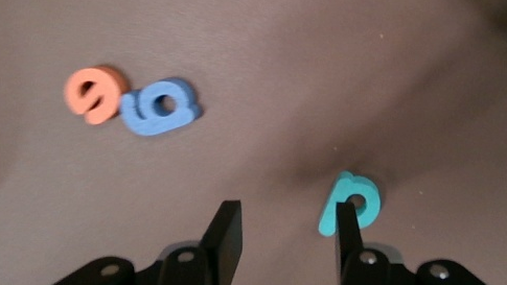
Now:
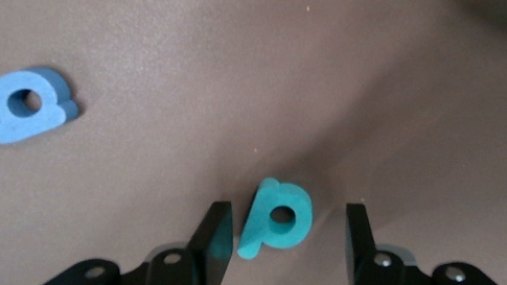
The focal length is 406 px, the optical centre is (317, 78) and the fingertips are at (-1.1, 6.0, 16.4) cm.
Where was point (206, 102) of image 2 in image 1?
[291, 106]
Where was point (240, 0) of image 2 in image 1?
[317, 20]
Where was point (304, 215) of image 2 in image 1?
[373, 202]
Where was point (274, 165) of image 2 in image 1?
[350, 161]
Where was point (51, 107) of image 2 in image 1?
[183, 109]
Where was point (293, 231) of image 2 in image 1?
[364, 215]
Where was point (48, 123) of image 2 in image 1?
[180, 121]
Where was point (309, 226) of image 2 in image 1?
[378, 211]
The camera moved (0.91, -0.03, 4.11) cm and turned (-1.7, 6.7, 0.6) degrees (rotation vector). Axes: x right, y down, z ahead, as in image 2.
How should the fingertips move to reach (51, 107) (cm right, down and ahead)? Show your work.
In image 1: (183, 109)
Lens distortion: small
Without the rotation = (183, 109) rotated by (1.7, -6.7, -0.6) degrees = (129, 100)
Disparity in x = 129 - 51 = 78 px
Pixels from centre = 129 - 317 = -188 px
Depth = (focal length * move right - pixels from centre * move ahead) / disparity = (406 * 0.91 - (-188) * 4.11) / 78 = (369.46 - (-772.68)) / 78 = 1142.14 / 78 = 14.6 cm
Right of the camera = (x - centre x) * depth / focal length = (51 - 317) * 14.6 / 406 = -9.6 cm
Down from the camera = (y - centre y) * depth / focal length = (107 - 78) * 14.6 / 406 = 1.0 cm
Offset = (right, down, depth) - fingertips = (-9.6, 1.0, 14.6) - (-1.1, 6.0, 16.4) = (-8.5, -5.0, -1.8) cm
Between the fingers? no
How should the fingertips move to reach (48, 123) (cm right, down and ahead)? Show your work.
In image 1: (180, 121)
Lens distortion: small
Without the rotation = (180, 121) rotated by (1.7, -6.7, -0.6) degrees = (126, 112)
Disparity in x = 126 - 48 = 78 px
Pixels from centre = 126 - 317 = -191 px
Depth = (focal length * move right - pixels from centre * move ahead) / disparity = (406 * 0.91 - (-191) * 4.11) / 78 = (369.46 - (-785.01)) / 78 = 1154.47 / 78 = 14.8 cm
Right of the camera: about -10.0 cm
Down from the camera: about 1.6 cm
Offset = (right, down, depth) - fingertips = (-10.0, 1.6, 14.8) - (-1.1, 6.0, 16.4) = (-8.9, -4.4, -1.6) cm
Between the fingers? no
